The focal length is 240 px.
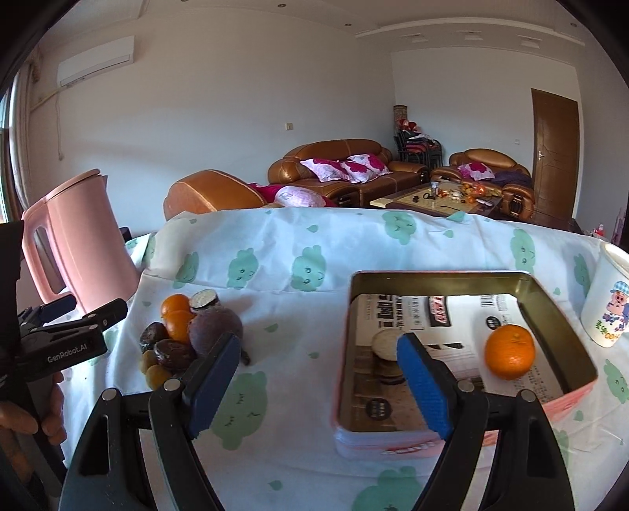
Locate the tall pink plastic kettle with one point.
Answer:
(78, 251)

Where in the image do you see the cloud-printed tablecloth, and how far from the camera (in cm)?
(275, 314), 24.6 cm

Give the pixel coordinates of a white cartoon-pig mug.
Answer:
(607,302)

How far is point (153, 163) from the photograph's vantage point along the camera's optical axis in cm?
164.9

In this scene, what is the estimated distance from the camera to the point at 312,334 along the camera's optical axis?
0.720 feet

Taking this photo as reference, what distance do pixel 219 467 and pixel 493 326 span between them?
0.265 m

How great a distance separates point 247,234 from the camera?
1.098 ft

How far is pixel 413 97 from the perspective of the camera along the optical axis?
3.300m

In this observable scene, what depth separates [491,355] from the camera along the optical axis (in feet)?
0.464

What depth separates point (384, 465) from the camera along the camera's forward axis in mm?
110

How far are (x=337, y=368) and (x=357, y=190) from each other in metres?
2.209

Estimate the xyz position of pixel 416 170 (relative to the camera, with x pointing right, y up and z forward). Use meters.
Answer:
(1.401, 1.421, 2.997)

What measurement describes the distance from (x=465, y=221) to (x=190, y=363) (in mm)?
354

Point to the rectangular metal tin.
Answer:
(550, 302)

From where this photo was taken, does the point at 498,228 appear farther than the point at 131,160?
No

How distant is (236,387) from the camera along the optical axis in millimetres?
172

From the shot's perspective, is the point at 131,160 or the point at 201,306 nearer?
the point at 201,306

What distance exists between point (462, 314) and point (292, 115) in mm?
2974

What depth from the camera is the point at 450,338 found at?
190 millimetres

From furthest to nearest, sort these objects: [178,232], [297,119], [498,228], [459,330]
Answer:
[297,119] → [178,232] → [498,228] → [459,330]

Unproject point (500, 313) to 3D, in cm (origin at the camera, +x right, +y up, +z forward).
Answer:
(19.4, -4.5, 19.8)
